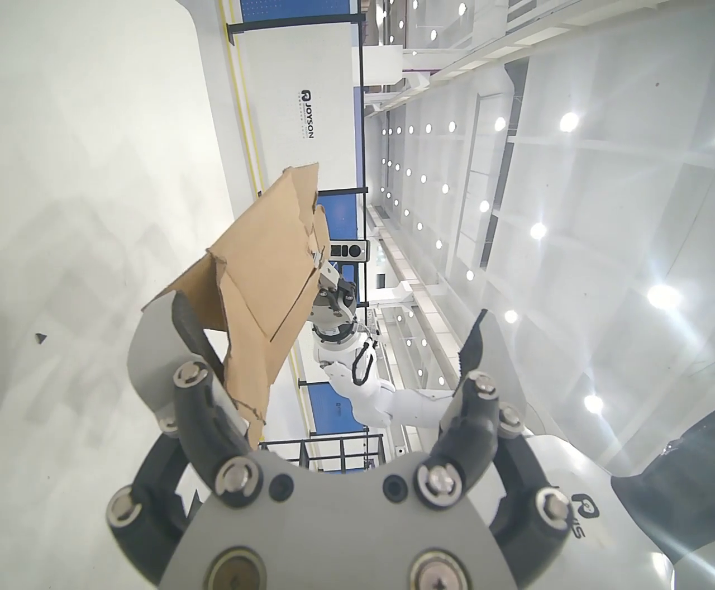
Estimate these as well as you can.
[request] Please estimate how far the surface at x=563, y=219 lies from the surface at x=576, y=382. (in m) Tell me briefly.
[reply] I get 2.36 meters.
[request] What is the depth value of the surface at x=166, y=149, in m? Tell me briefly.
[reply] I'd say 0.33 meters.
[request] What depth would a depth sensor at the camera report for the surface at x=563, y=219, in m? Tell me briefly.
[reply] Close to 3.70 meters.
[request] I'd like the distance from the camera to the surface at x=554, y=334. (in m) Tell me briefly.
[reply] 3.95 meters, roughly.
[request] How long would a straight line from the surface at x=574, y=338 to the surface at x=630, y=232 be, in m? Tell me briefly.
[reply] 1.55 meters
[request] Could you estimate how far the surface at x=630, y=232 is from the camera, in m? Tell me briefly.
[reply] Looks like 2.93 meters.
